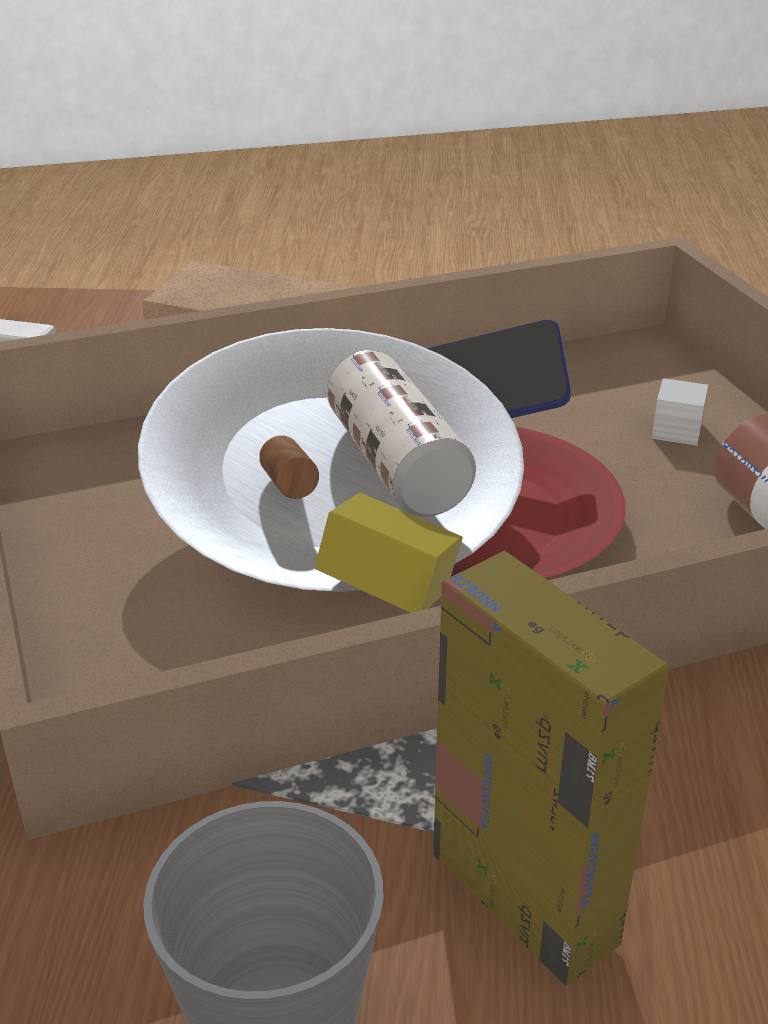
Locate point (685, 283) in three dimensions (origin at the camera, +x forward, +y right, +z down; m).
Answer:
(1.018, 0.251, -0.190)

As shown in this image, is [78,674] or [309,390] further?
[309,390]

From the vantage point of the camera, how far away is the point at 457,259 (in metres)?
3.25

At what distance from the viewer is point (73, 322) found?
1.07 metres

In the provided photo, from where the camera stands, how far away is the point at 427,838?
602mm

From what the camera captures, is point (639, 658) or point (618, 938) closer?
point (639, 658)

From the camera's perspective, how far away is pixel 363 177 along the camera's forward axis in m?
3.77

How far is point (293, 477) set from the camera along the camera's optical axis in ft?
2.47

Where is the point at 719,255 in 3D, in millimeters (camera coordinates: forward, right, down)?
(3270, 896, -685)

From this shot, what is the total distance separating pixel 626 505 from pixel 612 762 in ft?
1.29

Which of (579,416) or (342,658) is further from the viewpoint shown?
(579,416)

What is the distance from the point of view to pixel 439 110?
408.3 cm

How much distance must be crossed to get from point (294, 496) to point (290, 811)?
0.29m

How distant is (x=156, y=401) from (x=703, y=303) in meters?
0.46

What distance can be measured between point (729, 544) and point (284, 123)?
358.5 cm

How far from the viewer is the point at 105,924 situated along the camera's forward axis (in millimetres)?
561

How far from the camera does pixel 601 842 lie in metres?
0.49
